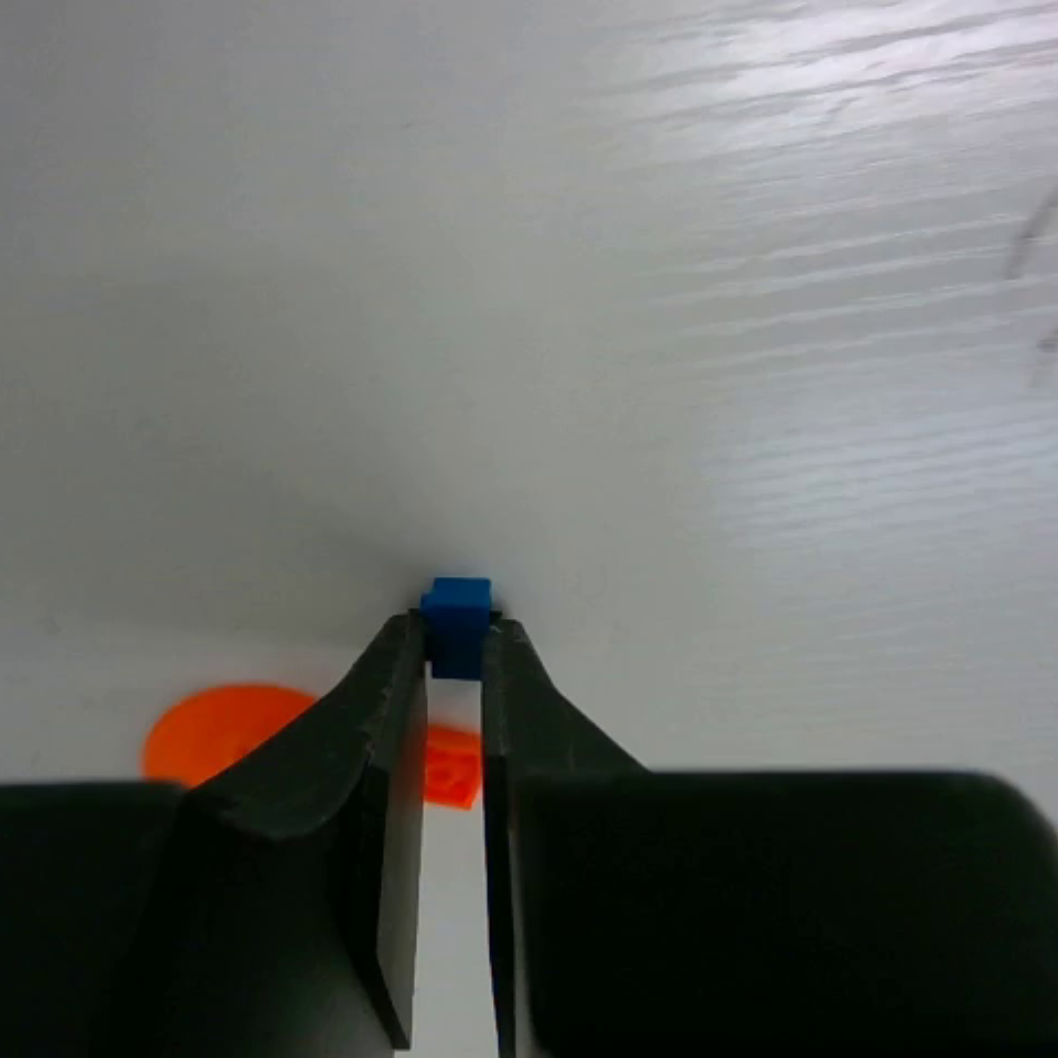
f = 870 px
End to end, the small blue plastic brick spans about 17 millimeters.
